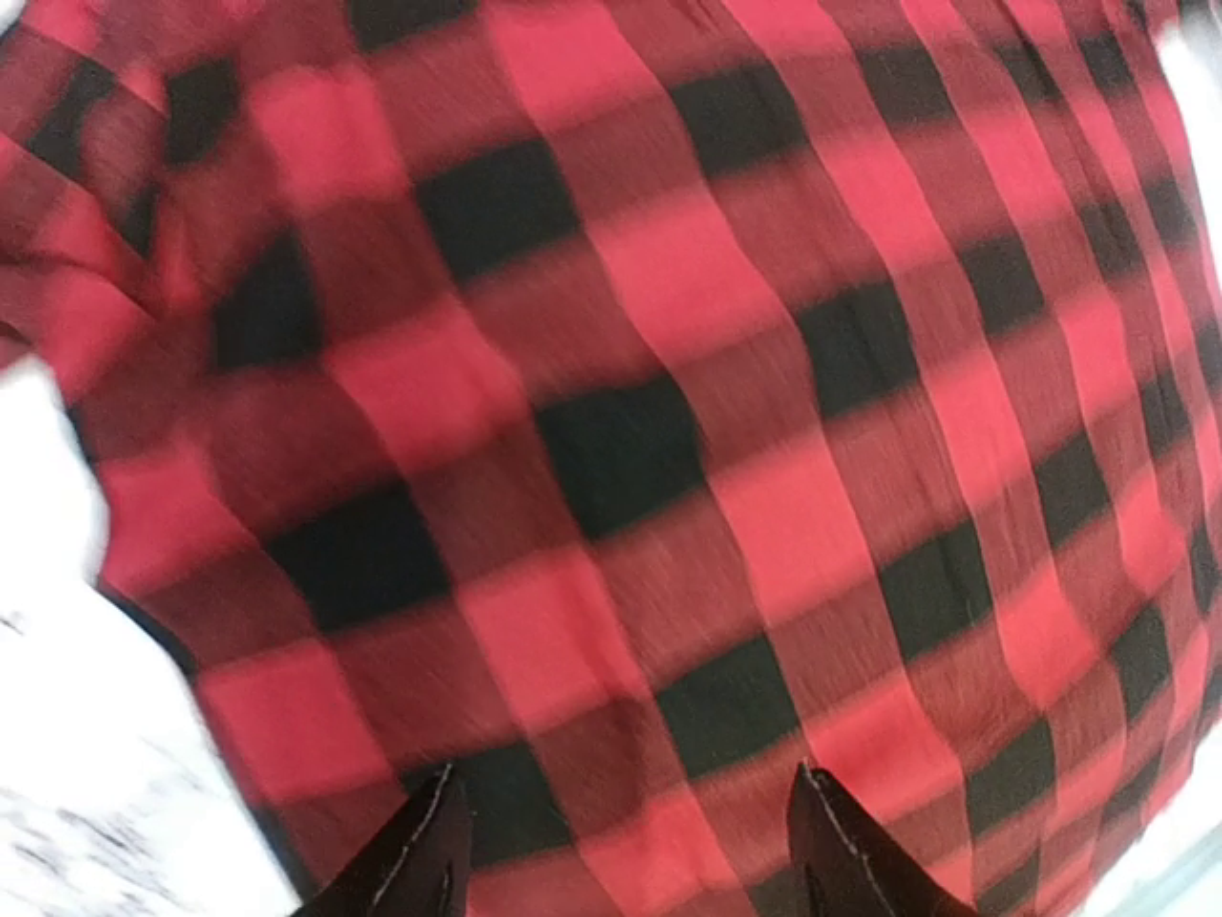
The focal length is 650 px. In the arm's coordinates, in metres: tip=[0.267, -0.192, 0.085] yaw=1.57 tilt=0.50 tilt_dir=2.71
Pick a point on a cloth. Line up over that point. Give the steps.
Cloth: pixel (625, 409)
Spot straight below the gripper: (569, 679)
Gap right in the picture ~ 0.015 m
Gap up in the picture ~ 0.070 m
Picture right, in the arm's axes = (cos(yaw), sin(yaw)) = (cos(1.57), sin(1.57)) = (0.001, 1.000)
Picture up, in the arm's axes = (-sin(yaw), cos(yaw)) = (-1.000, 0.001)
Move = gap right * picture right + gap up * picture up = 0.015 * (0.001, 1.000) + 0.070 * (-1.000, 0.001) = (-0.070, 0.015) m
New position = tip + move = (0.267, -0.192) + (-0.070, 0.015) = (0.197, -0.177) m
Length of the move = sqrt((-0.070)**2 + 0.015**2) = 0.072 m
Already lined up (within 0.02 m)? 0.072 >= 0.02, so no
